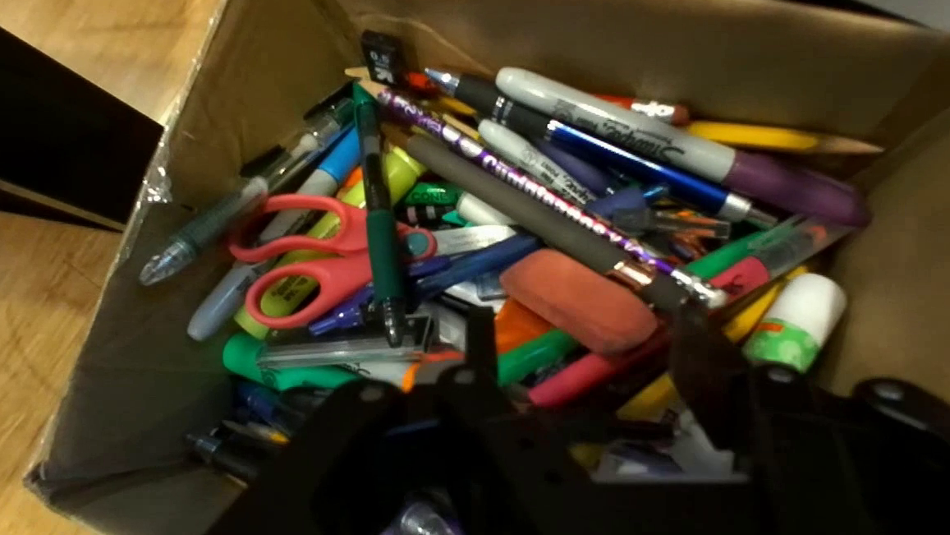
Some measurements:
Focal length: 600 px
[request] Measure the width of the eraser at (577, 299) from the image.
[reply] The width across the eraser at (577, 299) works out to 22 mm.
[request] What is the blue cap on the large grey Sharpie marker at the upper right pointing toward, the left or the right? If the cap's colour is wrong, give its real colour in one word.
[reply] Purple
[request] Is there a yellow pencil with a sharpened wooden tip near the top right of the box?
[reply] Yes, there is.
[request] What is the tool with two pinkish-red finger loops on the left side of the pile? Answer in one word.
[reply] Scissors
